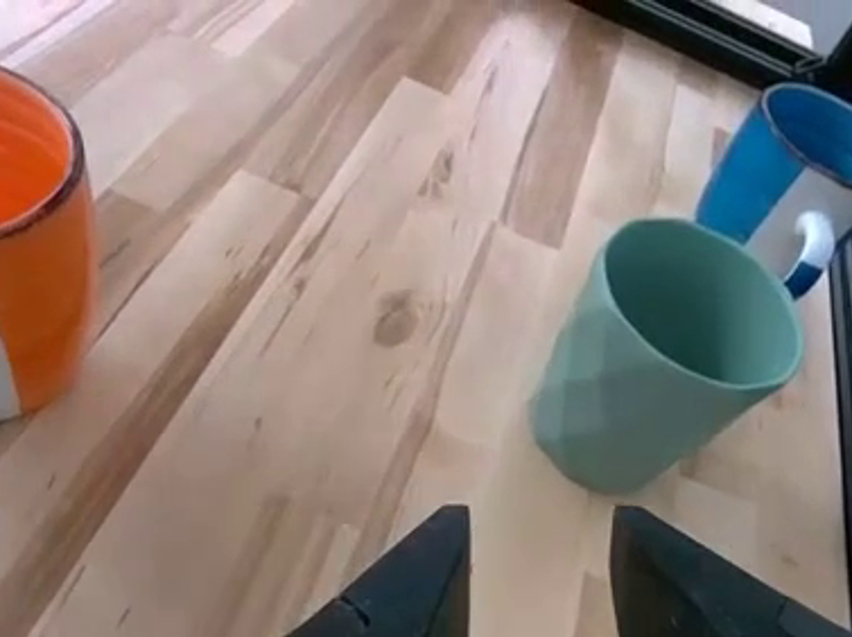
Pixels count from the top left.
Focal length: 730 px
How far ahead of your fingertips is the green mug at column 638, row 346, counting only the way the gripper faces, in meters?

0.158

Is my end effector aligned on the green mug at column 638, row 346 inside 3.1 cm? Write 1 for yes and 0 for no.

0

